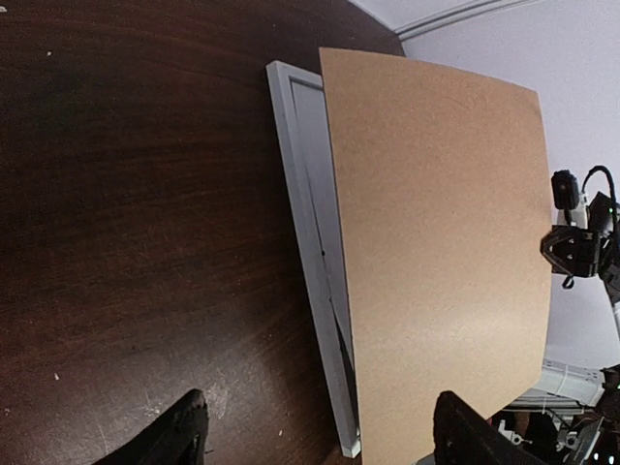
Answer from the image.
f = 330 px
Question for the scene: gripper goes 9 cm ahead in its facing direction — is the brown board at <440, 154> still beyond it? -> Yes.
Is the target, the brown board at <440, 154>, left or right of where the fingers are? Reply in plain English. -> Right.
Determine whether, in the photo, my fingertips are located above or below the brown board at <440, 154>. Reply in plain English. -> The fingertips appear below the brown board at <440, 154> in the photo.
